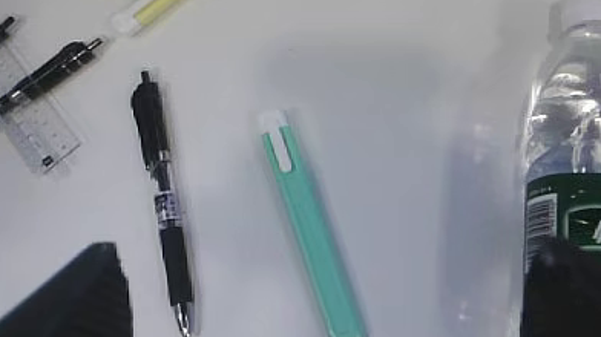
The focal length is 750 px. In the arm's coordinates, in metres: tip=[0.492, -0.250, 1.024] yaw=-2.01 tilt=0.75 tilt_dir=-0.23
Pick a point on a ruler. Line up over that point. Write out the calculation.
Ruler: at (2, 74)
Where the gripper would land: (411, 310)
Error right in the image: about -0.233 m
Error up in the image: about 0.139 m
Image right, in the arm's axes = (cos(yaw), sin(yaw)) = (cos(-2.01), sin(-2.01)) = (-0.425, -0.905)
Image up, in the arm's axes = (-sin(yaw), cos(yaw)) = (0.905, -0.425)
Move = error right * image right + error up * image up = -0.233 * (-0.425, -0.905) + 0.139 * (0.905, -0.425) = (0.225, 0.152) m
New position = tip + move = (0.492, -0.250) + (0.225, 0.152) = (0.717, -0.098) m
Length of the move = sqrt(0.225^2 + 0.152^2) = 0.272 m
Lined up before the move (within 0.02 m)? 0.272 >= 0.02, so no
